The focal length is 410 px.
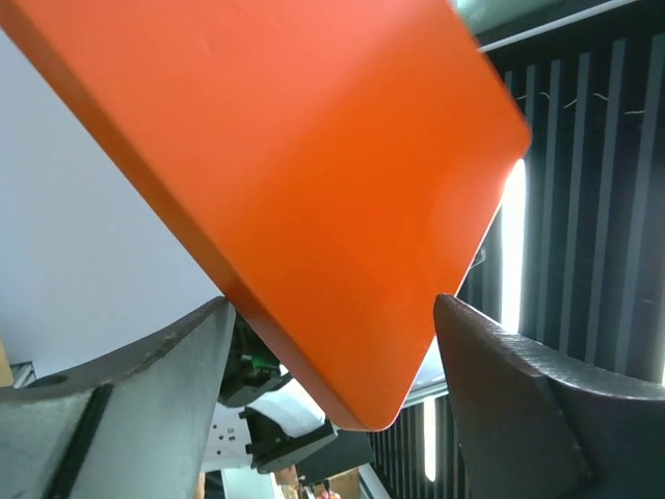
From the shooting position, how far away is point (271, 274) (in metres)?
0.14

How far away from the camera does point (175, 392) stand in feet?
0.31

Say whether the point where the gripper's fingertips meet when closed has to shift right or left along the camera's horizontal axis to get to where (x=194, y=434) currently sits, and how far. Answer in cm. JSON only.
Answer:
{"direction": "left", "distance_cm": 3.6}

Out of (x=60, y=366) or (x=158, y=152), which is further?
(x=60, y=366)

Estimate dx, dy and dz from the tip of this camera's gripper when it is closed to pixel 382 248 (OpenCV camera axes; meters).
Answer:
(0.020, -0.019, 0.012)

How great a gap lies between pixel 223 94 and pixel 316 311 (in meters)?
0.08

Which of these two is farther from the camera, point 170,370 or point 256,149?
point 256,149

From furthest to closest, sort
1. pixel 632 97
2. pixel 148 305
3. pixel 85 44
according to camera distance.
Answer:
1. pixel 632 97
2. pixel 148 305
3. pixel 85 44

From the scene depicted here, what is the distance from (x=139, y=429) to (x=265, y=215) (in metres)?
0.08

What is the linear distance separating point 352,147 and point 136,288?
72.5 centimetres

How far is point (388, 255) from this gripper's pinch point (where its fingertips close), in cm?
3.1

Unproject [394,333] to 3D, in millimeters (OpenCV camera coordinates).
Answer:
(23, 32, 160)

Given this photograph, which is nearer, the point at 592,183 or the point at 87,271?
the point at 87,271

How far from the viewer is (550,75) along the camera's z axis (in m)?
1.75

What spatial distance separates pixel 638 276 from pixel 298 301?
1.75 meters

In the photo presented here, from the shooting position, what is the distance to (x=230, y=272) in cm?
13.2

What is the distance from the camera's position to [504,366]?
0.09 metres

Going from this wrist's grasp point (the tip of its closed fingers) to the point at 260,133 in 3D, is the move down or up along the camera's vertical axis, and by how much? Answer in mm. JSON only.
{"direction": "up", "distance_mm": 59}

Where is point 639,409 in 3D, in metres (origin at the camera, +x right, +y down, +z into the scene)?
(0.036, 0.018, 0.047)

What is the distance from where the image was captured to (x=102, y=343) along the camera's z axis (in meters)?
0.77

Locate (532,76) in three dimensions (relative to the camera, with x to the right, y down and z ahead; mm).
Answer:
(885, -794, 1813)

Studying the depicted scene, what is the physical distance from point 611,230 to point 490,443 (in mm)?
1809

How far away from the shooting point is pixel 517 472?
79mm

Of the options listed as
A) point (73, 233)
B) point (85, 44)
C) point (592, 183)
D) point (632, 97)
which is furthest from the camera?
point (592, 183)

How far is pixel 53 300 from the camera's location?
717 millimetres

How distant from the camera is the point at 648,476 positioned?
1.99 inches

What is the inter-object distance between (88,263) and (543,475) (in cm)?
81.2
